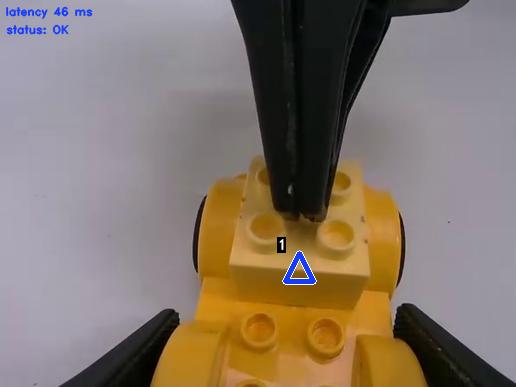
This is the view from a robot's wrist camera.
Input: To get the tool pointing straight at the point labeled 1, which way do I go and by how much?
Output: 0.3 cm right and 2.7 cm up
